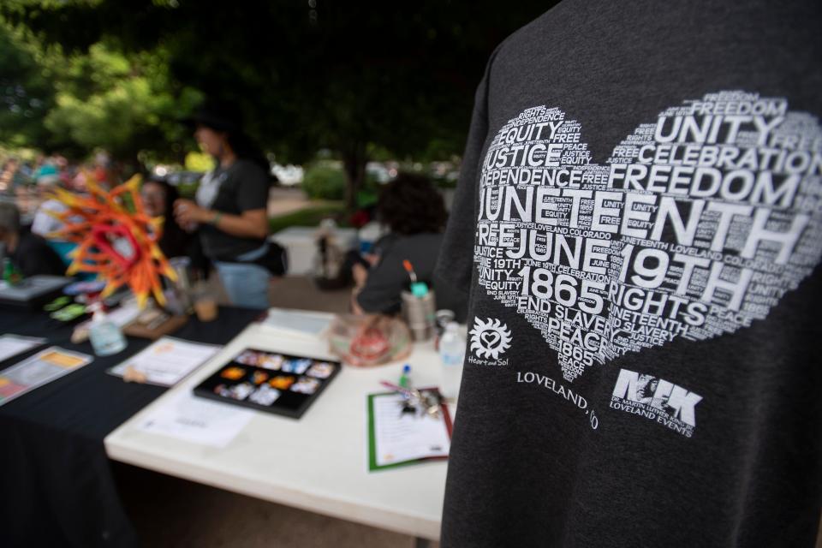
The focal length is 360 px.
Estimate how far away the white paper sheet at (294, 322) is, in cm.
163.0
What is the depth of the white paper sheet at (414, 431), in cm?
100.6
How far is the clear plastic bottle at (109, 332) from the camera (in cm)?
146.5
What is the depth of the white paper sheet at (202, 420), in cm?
108.2
